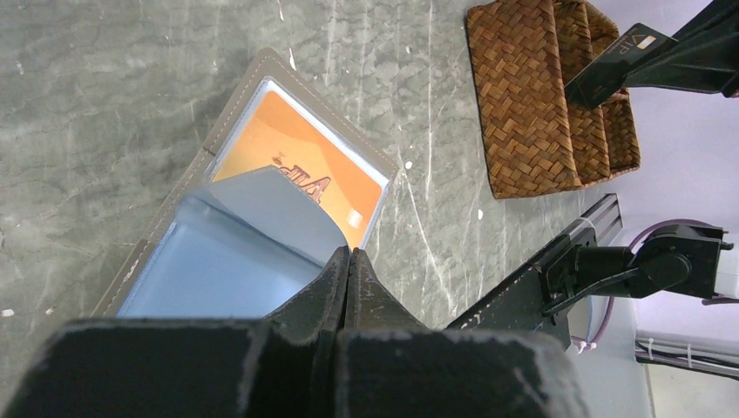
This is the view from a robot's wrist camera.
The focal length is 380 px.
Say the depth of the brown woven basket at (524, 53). 32.9 centimeters.
